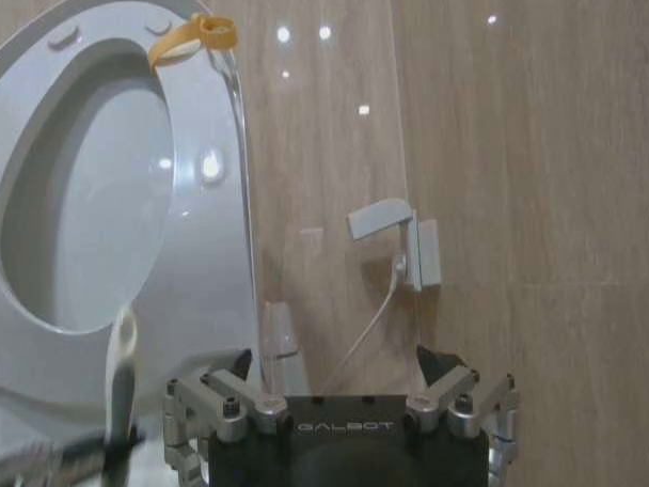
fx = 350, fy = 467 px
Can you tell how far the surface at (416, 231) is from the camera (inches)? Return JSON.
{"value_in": 24.9}

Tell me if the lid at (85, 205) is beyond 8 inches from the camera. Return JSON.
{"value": true}

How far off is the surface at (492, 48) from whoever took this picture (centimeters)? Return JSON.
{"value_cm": 38.5}

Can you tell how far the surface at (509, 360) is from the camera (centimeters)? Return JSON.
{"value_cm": 39.7}

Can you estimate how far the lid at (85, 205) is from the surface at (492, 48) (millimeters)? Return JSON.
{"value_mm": 523}

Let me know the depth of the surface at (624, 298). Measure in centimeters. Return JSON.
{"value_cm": 25.1}

